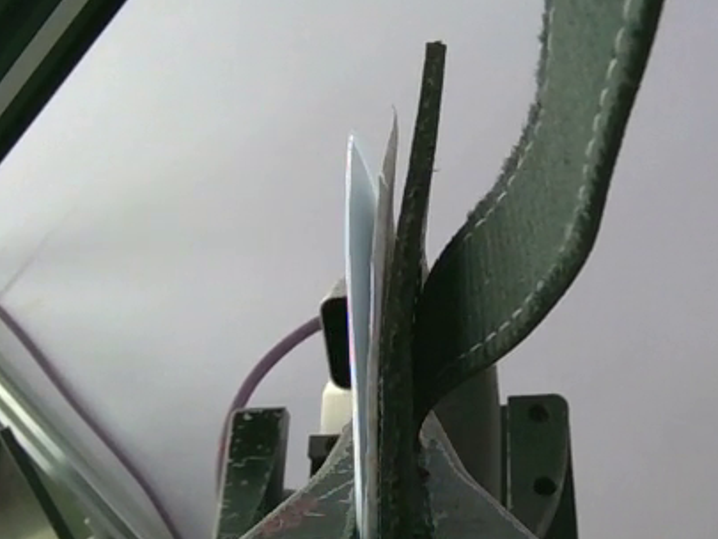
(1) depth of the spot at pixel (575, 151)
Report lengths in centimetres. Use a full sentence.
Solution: The image puts the spot at pixel (575, 151) at a depth of 8 centimetres.
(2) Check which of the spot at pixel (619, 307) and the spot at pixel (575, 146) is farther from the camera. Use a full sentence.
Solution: Of the spot at pixel (619, 307) and the spot at pixel (575, 146), the one farther from the camera is the spot at pixel (619, 307).
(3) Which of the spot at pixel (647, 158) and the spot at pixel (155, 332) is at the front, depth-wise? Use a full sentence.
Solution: Comparing the spot at pixel (647, 158) with the spot at pixel (155, 332), the nearer to the camera is the spot at pixel (647, 158).
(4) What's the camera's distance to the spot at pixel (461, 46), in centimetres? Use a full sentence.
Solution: Along the camera's viewing axis, the spot at pixel (461, 46) is 66 centimetres out.
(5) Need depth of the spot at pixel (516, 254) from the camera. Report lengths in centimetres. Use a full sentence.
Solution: Measured from the camera, the spot at pixel (516, 254) is 8 centimetres away.
